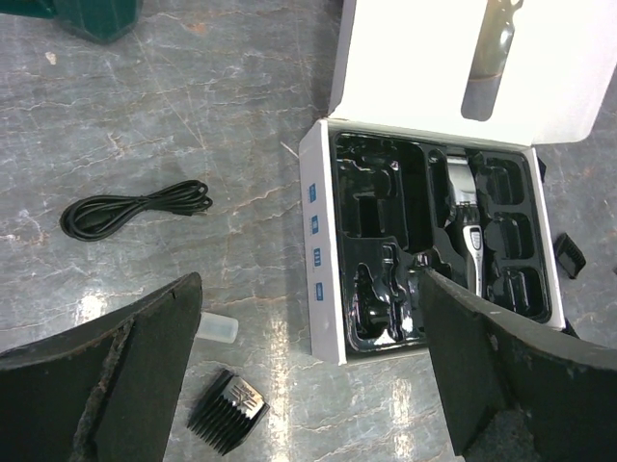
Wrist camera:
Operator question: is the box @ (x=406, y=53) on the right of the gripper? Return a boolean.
true
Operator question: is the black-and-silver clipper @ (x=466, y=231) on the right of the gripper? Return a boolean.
true
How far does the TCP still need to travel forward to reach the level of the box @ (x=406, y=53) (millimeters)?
~247 mm
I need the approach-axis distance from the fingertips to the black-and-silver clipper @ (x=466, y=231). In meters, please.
~0.163 m
